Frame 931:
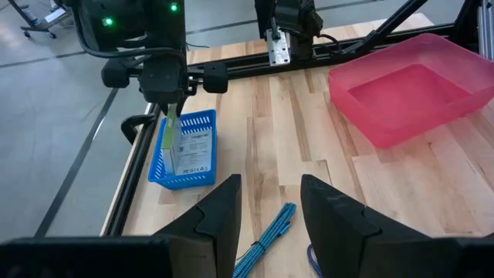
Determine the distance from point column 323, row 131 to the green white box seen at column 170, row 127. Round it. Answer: 11 in
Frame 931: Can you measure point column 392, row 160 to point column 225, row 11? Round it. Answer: 123 in
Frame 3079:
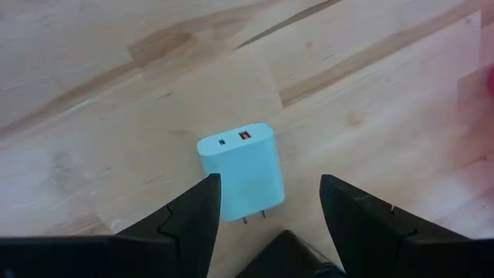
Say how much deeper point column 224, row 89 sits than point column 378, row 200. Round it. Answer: 3 in
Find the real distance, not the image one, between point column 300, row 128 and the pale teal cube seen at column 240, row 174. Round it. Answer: 2 in
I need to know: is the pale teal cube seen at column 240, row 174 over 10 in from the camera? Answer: No
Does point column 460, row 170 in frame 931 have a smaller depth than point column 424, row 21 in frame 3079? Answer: No
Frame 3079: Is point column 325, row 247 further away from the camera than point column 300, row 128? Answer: Yes
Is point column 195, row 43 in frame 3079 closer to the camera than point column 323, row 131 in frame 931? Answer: Yes
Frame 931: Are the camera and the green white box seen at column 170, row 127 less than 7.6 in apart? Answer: No
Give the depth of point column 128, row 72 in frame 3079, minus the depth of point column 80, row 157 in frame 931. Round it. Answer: -69 in
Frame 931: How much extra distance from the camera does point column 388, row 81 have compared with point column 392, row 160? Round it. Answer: 5 in
